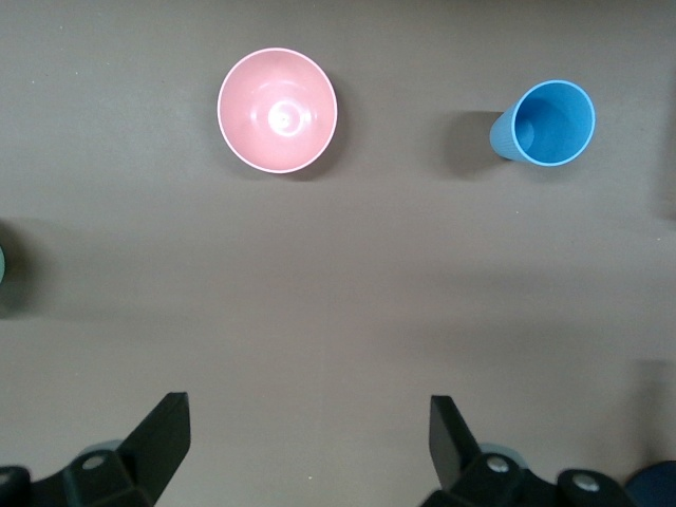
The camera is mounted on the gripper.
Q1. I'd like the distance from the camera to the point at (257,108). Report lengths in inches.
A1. About 19.3in.

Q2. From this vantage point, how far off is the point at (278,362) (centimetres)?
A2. I'd say 56.5cm.

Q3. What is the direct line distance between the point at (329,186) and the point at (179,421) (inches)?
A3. Somewhere around 16.2in.

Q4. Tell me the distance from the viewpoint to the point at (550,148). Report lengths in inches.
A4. I'd estimate 18.1in.

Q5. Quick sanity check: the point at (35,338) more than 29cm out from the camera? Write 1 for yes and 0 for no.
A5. 1

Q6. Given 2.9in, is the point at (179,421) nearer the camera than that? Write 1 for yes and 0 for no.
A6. 0

